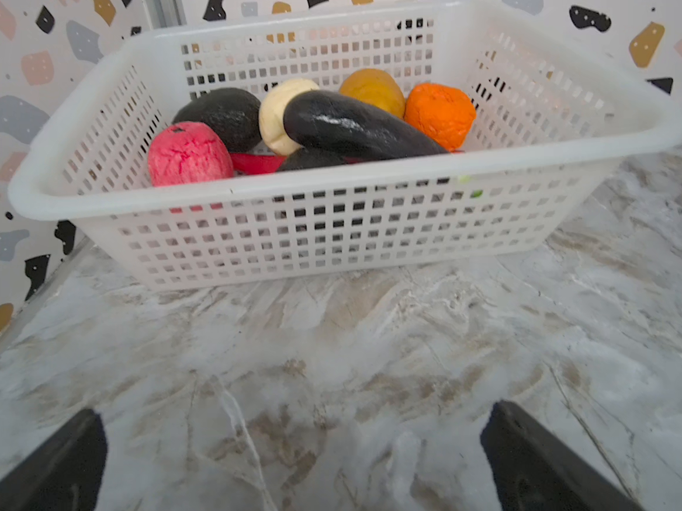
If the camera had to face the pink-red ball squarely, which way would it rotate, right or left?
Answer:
left
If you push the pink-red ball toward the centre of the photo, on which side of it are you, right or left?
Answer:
left
